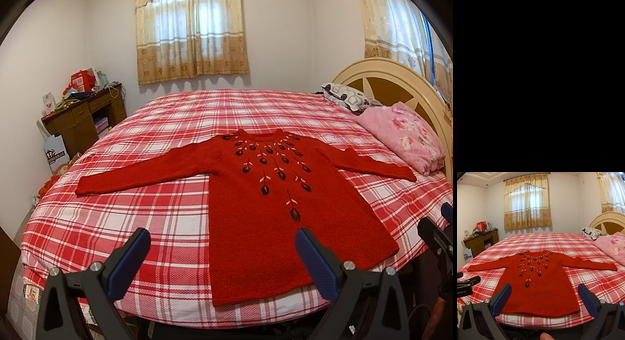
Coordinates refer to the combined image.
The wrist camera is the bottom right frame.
Input: What distance separates the plaid sheet near (601, 281) from the camera?
Output: Roughly 24.9 cm from the viewpoint.
Input: Along the viewing direction, how far away is the patterned pillow near (592, 233)?
Output: It's roughly 100.1 cm from the lens.
Input: Which one is closer to the lens, the red sweater near (538, 288) or pixel (511, 228), in this image?
Output: The red sweater near (538, 288), I think.
Input: Can you see whether pixel (538, 251) or pixel (539, 313) is farther from the camera?
Output: The farther one is pixel (538, 251).
Input: Estimate depth: pixel (563, 248).
Output: Estimated at 71.6 cm.
Input: Not the pixel distance, the real one: how far is the patterned pillow near (592, 233) from pixel (597, 292)?
Output: ~109.7 cm
Input: Estimate the distance between the camera and pixel (600, 211).
Output: 105.9 cm from the camera.
